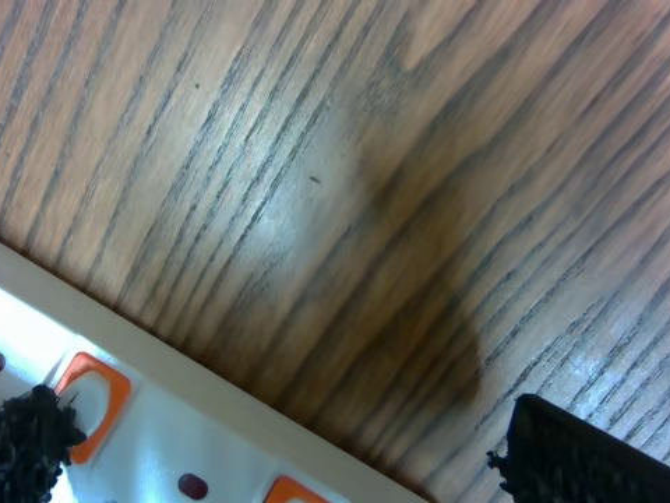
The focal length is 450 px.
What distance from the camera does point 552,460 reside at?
0.280 ft

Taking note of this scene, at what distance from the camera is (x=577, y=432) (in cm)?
7.9

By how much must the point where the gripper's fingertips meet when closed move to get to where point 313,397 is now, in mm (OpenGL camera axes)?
(4, -3, -22)

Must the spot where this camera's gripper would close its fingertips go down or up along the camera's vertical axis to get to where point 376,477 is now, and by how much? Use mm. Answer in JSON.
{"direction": "down", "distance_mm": 22}

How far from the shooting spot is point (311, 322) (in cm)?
11.3

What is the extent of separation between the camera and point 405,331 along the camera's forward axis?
0.112 meters

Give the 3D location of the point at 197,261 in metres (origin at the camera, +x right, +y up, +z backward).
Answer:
(-0.035, -0.003, -0.113)

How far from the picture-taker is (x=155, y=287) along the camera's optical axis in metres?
0.115

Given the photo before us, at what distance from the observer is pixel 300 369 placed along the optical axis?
0.379ft

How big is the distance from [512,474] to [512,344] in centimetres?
2.8

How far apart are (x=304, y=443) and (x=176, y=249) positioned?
58 millimetres

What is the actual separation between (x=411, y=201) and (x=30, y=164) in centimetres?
9.9

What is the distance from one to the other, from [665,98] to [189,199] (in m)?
0.107

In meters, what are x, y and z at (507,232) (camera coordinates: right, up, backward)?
(0.039, 0.004, -0.106)

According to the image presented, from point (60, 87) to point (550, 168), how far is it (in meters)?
0.119

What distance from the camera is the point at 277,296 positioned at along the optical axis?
11.3 centimetres

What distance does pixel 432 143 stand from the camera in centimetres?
10.4

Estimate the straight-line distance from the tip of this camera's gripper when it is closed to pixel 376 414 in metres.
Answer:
0.030

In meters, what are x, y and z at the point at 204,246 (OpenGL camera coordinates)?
(-0.033, 0.001, -0.112)

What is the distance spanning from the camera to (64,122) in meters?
0.110

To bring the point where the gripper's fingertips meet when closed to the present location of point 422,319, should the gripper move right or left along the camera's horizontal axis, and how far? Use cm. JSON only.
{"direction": "right", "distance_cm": 3.0}

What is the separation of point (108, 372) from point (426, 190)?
0.275ft
